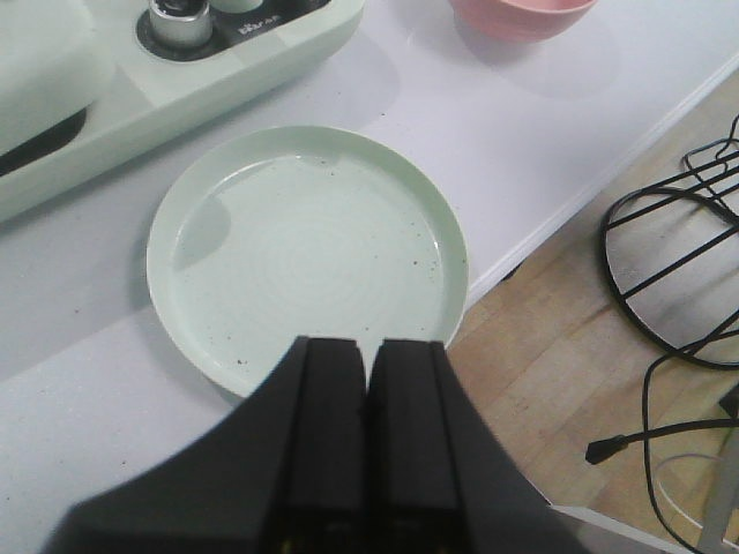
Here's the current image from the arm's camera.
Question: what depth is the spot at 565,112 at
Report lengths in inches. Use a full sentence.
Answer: The photo places the spot at 565,112 at a depth of 17.8 in.

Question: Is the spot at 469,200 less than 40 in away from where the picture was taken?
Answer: Yes.

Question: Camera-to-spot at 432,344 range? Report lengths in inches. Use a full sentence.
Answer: The camera sees the spot at 432,344 at a depth of 4.4 in.

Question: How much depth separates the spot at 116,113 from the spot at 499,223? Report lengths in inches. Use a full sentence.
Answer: Along the optical axis, the spot at 499,223 lies beyond the spot at 116,113 by 3.4 in.

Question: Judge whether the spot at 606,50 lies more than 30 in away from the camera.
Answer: No.

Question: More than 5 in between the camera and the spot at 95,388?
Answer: Yes.

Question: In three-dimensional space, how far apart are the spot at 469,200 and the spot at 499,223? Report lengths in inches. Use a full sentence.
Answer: The actual distance between the spot at 469,200 and the spot at 499,223 is close to 1.0 in.

